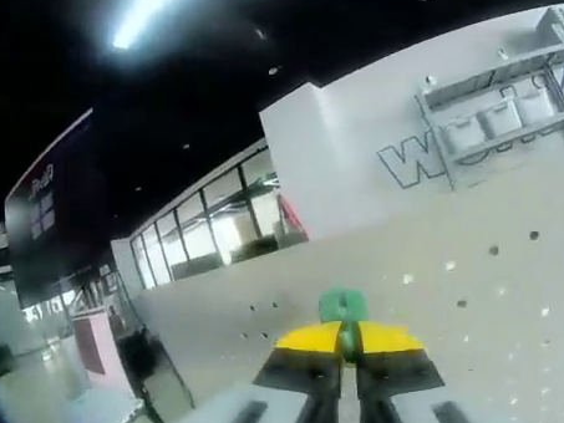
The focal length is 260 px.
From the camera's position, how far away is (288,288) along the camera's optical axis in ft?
0.597

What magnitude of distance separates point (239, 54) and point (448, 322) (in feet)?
8.334

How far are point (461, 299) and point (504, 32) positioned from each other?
302.4 centimetres

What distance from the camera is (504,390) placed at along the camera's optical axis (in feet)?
0.328

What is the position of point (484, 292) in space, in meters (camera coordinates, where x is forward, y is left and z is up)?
(0.109, -0.109, -0.049)

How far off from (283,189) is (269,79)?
1.209 metres

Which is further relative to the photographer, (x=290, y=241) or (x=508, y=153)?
(x=290, y=241)

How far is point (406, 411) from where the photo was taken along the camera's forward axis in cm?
4.8

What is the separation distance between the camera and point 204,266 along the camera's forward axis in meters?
2.932

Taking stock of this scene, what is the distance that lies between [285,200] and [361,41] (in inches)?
72.68

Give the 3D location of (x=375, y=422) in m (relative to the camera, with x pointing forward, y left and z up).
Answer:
(0.049, -0.020, -0.056)

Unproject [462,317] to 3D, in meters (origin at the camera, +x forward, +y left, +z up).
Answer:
(0.118, -0.100, -0.065)

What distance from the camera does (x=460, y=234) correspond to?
116 millimetres

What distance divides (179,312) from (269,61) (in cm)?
254.1

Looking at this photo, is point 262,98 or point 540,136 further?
point 262,98

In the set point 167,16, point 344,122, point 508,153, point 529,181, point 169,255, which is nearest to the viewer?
point 529,181

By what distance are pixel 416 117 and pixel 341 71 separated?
0.986 m

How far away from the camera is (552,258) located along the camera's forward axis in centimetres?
8.4

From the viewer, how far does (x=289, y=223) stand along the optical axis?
2748mm

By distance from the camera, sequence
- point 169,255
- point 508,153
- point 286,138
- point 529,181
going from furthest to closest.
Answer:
point 169,255
point 286,138
point 508,153
point 529,181

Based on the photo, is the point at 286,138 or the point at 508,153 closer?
the point at 508,153

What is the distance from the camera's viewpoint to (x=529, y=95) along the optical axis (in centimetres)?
111.3

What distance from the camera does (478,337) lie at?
0.368ft
